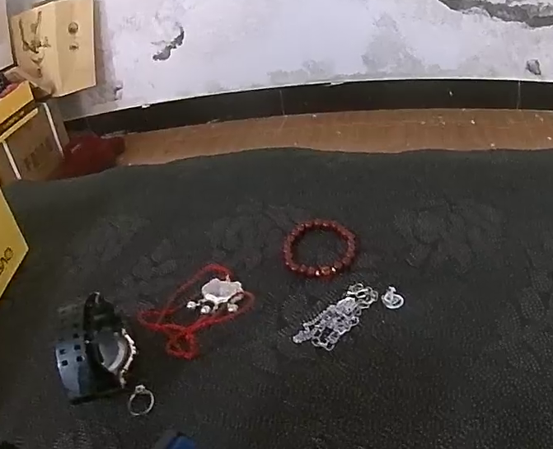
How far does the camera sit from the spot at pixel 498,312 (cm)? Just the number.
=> 30.8
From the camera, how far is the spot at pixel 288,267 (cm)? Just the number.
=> 38.3
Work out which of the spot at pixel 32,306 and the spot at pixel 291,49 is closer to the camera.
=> spot at pixel 32,306
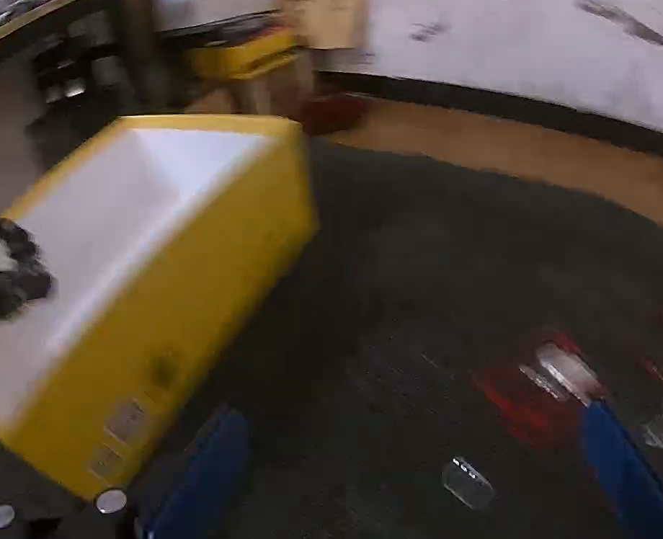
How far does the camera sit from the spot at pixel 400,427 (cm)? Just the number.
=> 25.6
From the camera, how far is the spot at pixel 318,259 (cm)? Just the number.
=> 38.1
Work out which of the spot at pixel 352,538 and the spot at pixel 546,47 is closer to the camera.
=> spot at pixel 352,538
